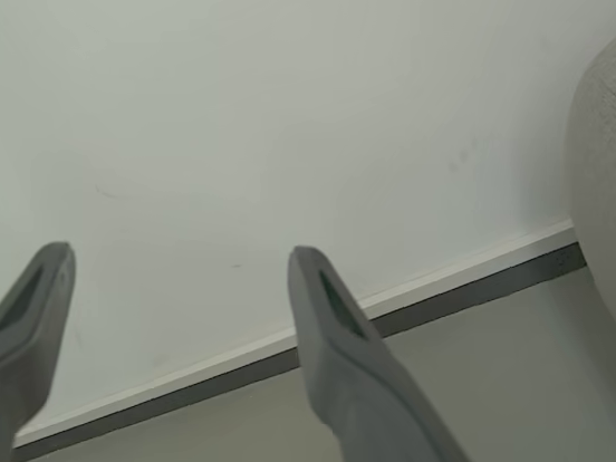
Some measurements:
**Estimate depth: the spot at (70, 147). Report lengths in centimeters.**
around 57.6 cm

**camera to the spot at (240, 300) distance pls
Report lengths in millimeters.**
around 730 mm

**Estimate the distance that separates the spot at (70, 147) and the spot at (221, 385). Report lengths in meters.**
around 0.432 m

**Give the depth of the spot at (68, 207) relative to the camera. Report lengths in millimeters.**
around 622 mm

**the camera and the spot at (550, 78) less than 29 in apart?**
yes

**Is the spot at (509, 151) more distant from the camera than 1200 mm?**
no

